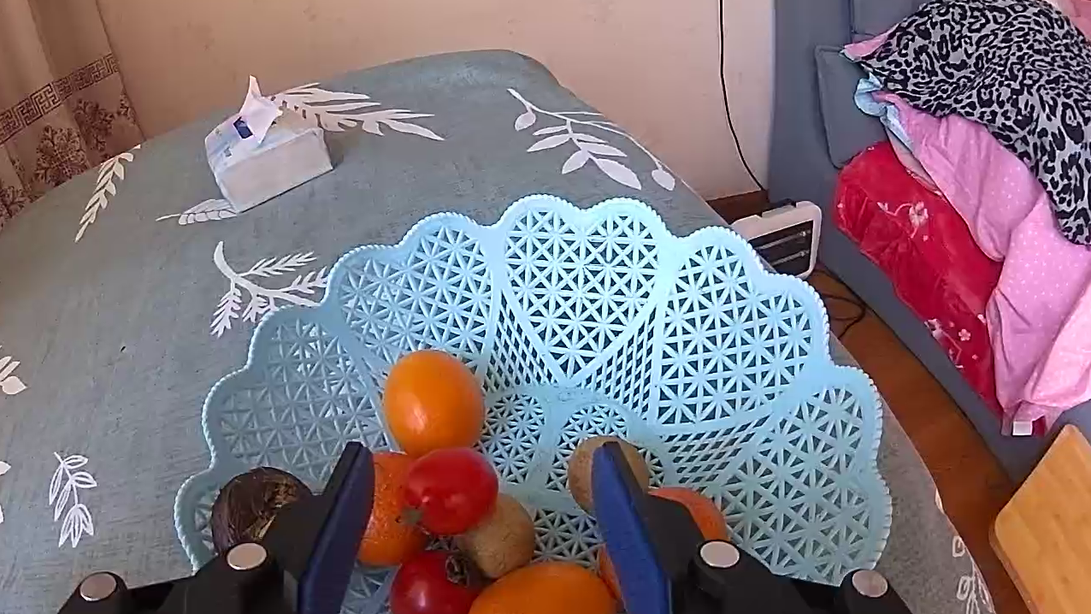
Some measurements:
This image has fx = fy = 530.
**Right or left: which direction should I push the blue-and-white tissue pack to close its gap with the photo's centre line? Return JSON.**
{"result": "right"}

**Were the wrist camera rolled upside down about its lens axis, would the blue-and-white tissue pack show up to the left or right of the small red tomato located at (452, 487)? Return JSON.**
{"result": "right"}

**If the gripper always grabs whichever remaining object is closest to the camera, would it grab the blue-and-white tissue pack earlier than the small red tomato located at (452, 487)? Return JSON.**
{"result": "no"}

**Suppose a sound pulse were emitted from the camera. Which would it hit sooner, the blue-and-white tissue pack or the small red tomato located at (452, 487)? Return JSON.**
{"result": "the small red tomato"}

